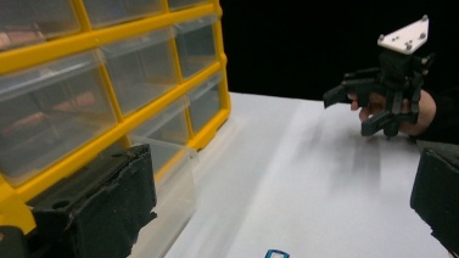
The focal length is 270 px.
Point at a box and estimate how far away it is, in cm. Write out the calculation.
Pixel: (56, 111)
Endpoints: (36, 67), (61, 156)
Size in the image = sqrt((61 - 36)^2 + (156 - 67)^2) = 92 px
Physical size: about 7.8 cm
Distance = focal length * physical size / size in the image = 270 * 7.8 / 92 = 22.9 cm
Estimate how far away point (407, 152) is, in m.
0.436
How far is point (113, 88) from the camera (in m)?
0.280
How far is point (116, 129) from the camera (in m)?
0.286
